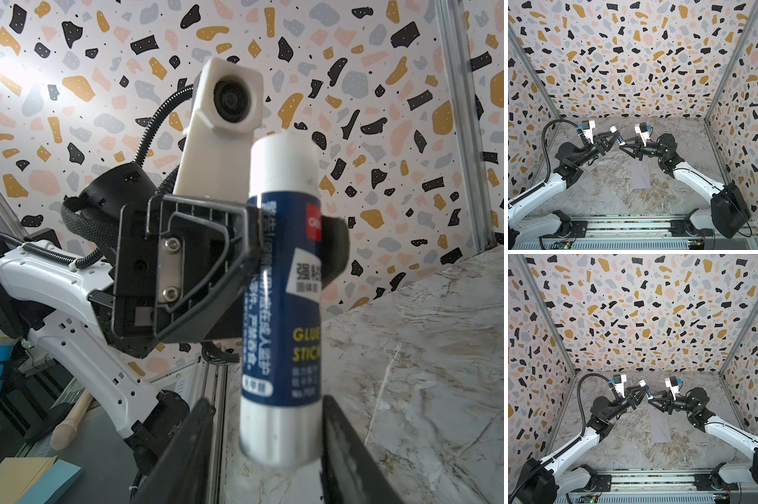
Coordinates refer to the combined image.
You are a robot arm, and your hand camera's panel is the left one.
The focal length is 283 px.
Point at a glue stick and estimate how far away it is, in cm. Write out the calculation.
Position in the image: (281, 306)
Opposite edges: (244, 299), (320, 301)
Size in the image = sqrt((320 - 244)^2 + (301 - 299)^2) = 76 px
True size: about 2.3 cm
Depth = focal length * true size / size in the image = 283 * 2.3 / 76 = 8.6 cm
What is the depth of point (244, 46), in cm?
59.9
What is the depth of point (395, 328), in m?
0.580
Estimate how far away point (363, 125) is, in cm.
64.9
